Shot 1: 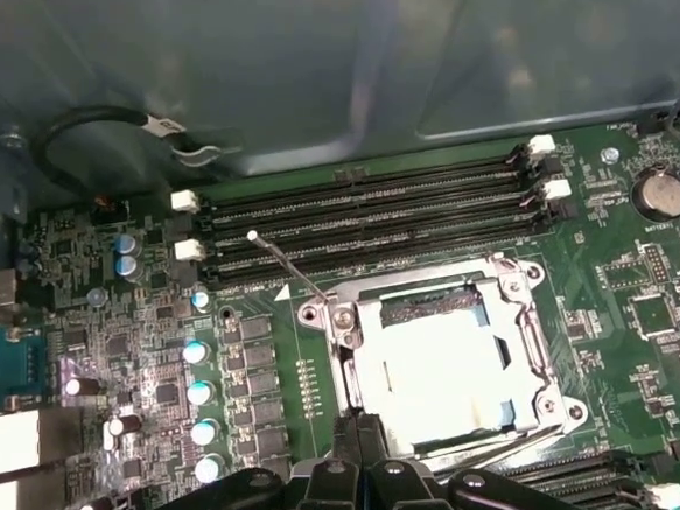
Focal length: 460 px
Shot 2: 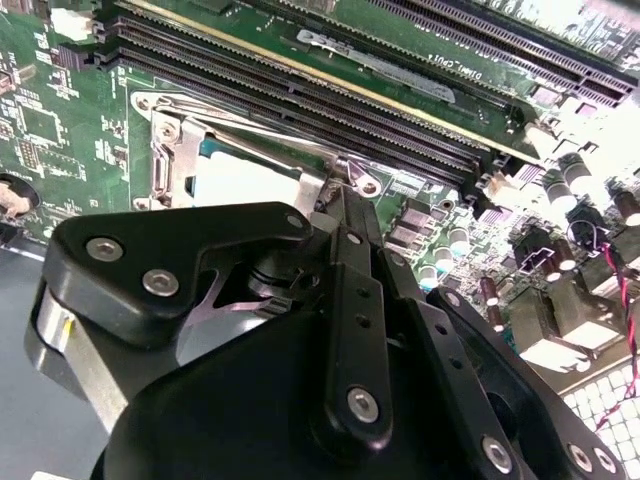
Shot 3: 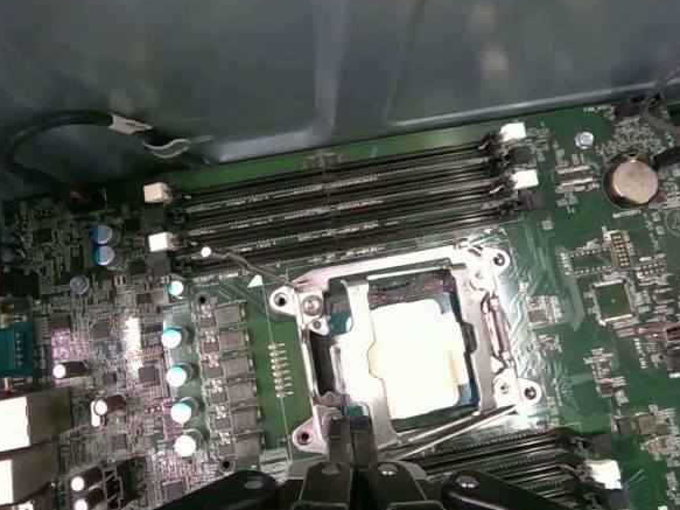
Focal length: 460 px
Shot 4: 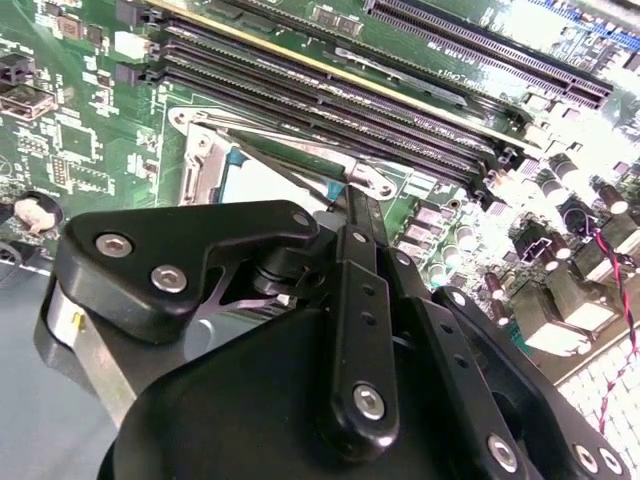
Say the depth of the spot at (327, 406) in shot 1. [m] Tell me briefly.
Somewhere near 0.176 metres.

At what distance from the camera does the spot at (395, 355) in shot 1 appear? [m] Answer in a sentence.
The spot at (395, 355) in shot 1 sits about 0.174 metres away.

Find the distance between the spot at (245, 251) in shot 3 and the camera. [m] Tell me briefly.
Around 0.196 metres.

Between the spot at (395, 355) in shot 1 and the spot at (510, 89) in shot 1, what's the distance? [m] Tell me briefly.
About 0.110 metres.

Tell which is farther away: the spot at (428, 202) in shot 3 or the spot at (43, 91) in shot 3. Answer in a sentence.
The spot at (428, 202) in shot 3 is the more distant one.

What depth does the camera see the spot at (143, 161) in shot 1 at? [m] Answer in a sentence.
Its depth is about 0.175 metres.

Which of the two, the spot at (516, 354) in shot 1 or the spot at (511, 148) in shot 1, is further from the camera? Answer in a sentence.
I'd go with the spot at (511, 148) in shot 1.

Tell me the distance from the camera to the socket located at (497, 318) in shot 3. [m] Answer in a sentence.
The socket located at (497, 318) in shot 3 sits about 0.191 metres away.

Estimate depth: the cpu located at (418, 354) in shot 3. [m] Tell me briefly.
Depth: 0.184 metres.

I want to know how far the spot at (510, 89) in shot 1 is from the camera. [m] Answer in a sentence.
It's about 0.178 metres away.

